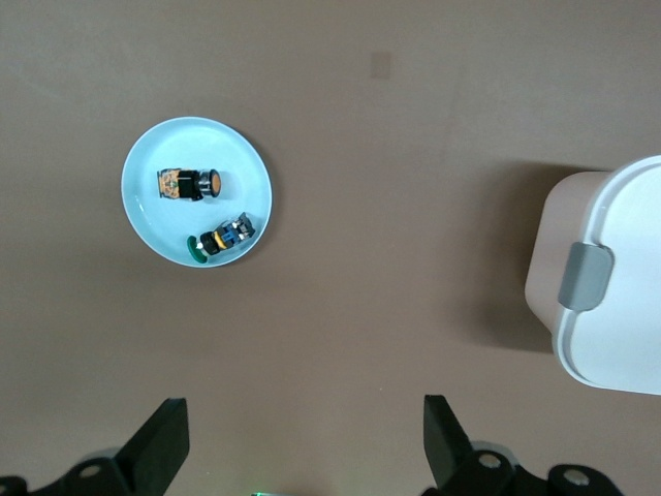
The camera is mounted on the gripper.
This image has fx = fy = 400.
Is the camera more than 11 in away from pixel [539, 353]? Write 1 for yes and 0 for no.
Answer:
1
Using depth, how far is the orange switch near [189, 183] from the plate near [195, 146]? [inches]
Answer:
about 2.1 in
Find the real distance, not the image one, between pixel [524, 400] and pixel [104, 378]. [inches]
Answer:
about 24.2 in
Find which of the plate near [195, 146] and pixel [72, 412] lies farther from the camera.
Answer:
pixel [72, 412]
